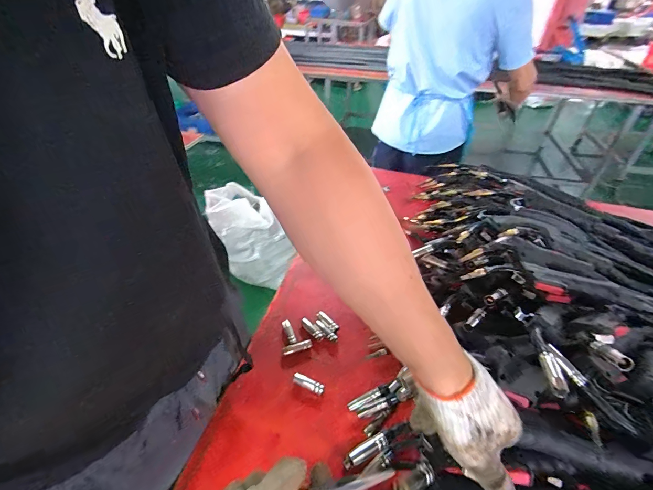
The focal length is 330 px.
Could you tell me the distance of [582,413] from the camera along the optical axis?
38.4 centimetres

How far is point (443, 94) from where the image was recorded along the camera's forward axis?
3.507ft

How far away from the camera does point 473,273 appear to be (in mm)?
513

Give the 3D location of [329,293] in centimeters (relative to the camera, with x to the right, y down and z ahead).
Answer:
(0.5, 10.0, 68.8)

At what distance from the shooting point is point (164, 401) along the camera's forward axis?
14.57 inches

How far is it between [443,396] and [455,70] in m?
1.080

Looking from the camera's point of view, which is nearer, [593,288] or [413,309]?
[413,309]

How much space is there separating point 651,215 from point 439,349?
1.168 meters

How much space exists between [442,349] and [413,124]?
108.7 centimetres

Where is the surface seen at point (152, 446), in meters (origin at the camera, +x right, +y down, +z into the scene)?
(-0.202, 0.234, 0.384)

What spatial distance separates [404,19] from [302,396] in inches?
44.37

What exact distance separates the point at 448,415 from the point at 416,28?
110.2cm

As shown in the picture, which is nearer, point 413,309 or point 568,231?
point 413,309

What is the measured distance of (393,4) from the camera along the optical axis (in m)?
1.119

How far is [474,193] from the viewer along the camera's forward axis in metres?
0.785

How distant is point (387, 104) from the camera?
1.287 meters

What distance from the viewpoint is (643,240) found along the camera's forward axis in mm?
780

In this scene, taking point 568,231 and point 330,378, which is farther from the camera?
point 568,231

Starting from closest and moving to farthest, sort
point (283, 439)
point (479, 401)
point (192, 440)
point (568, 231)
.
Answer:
point (479, 401)
point (192, 440)
point (283, 439)
point (568, 231)

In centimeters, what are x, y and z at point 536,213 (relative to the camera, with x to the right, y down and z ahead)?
(42.7, -6.3, 67.2)

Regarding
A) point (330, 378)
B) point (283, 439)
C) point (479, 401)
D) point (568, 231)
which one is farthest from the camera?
point (568, 231)

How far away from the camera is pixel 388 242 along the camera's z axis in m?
0.287

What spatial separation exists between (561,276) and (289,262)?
4.101 feet
